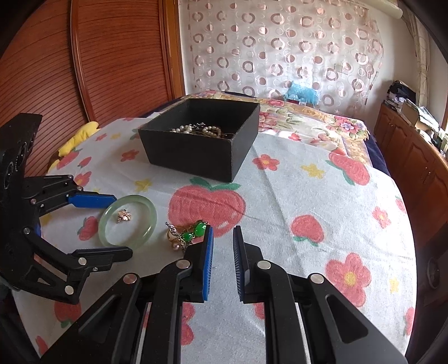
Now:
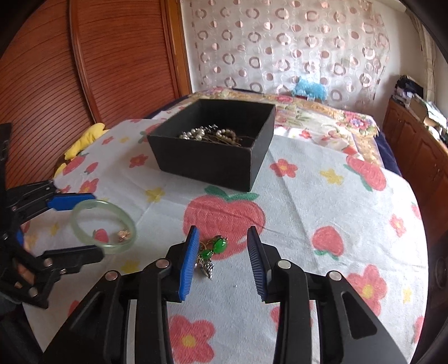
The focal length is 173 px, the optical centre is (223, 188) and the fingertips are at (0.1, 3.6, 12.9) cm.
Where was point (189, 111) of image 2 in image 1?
[178, 109]
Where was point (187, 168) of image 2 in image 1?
[174, 161]
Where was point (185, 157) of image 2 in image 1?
[172, 150]
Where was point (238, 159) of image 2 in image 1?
[219, 150]
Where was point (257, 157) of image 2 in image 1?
[239, 149]
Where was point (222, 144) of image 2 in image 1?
[206, 137]
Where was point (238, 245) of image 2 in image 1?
[218, 230]
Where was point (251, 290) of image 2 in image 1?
[230, 272]
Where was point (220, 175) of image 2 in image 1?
[204, 166]
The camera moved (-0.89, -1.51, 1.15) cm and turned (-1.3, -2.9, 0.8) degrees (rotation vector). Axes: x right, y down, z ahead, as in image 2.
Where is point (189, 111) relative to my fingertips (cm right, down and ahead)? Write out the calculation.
Match in image 1: (178, 109)
Lens distortion: too large to triangulate
Depth ≈ 24.2 cm
Right of the camera ≈ -5.2 cm
Down from the camera ≈ -11.9 cm
From the fingertips = (right, down, depth) - fingertips = (-5.2, -11.9, 24.2) - (0.1, 3.6, 12.9) = (-5.3, -15.5, 11.3) cm
If I closed now, would that point be between the fingertips? no
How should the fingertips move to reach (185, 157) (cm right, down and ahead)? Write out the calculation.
Match in image 1: (172, 150)
Lens distortion: too large to triangulate
Depth ≈ 18.5 cm
Right of the camera ≈ -4.2 cm
Down from the camera ≈ -3.4 cm
From the fingertips = (right, down, depth) - fingertips = (-4.2, -3.4, 18.5) - (0.1, 3.6, 12.9) = (-4.3, -7.0, 5.6) cm
If I closed now, would that point be between the fingertips? no
